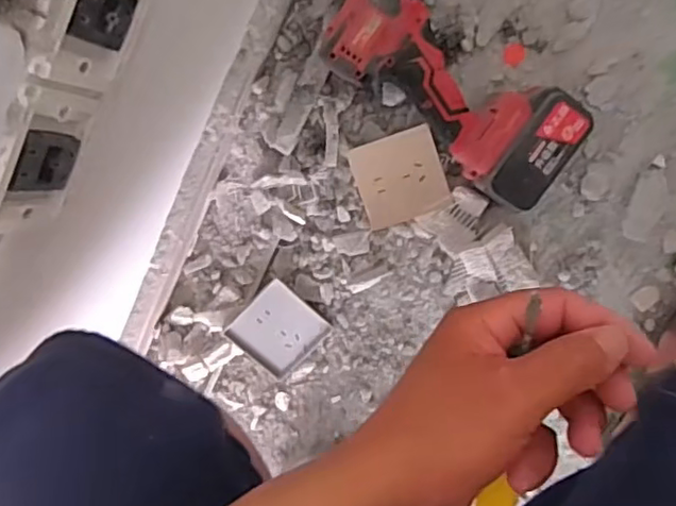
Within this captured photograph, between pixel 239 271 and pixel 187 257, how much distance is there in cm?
5.8

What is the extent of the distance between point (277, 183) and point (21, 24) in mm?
360

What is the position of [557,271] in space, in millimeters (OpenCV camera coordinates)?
(226, 19, 675)

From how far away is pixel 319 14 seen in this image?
2.096 ft

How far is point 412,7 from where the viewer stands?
22.64 inches

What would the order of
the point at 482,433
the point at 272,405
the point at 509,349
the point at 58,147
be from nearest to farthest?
the point at 482,433 → the point at 509,349 → the point at 58,147 → the point at 272,405

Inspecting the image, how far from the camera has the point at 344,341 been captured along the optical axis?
2.346ft

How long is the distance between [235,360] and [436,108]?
35.3cm

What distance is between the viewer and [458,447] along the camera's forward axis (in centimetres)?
25.4

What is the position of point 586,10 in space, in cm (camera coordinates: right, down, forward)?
(24.1, -23.6, 63.7)

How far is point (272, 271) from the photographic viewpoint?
0.702 meters

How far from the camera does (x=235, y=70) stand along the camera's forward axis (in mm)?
603

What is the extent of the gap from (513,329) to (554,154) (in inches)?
13.74

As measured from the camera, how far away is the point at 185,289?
711 mm

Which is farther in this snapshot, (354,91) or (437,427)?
(354,91)

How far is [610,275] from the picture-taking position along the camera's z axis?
2.202 ft

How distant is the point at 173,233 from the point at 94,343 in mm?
263

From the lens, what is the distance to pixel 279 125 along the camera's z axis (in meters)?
0.650

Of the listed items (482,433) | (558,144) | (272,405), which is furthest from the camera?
(272,405)

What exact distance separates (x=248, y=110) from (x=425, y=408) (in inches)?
18.09

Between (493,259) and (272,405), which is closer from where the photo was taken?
(493,259)

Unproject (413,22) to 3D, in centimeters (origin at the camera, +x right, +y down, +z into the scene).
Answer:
(6.7, -20.3, 57.7)

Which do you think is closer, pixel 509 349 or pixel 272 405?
pixel 509 349
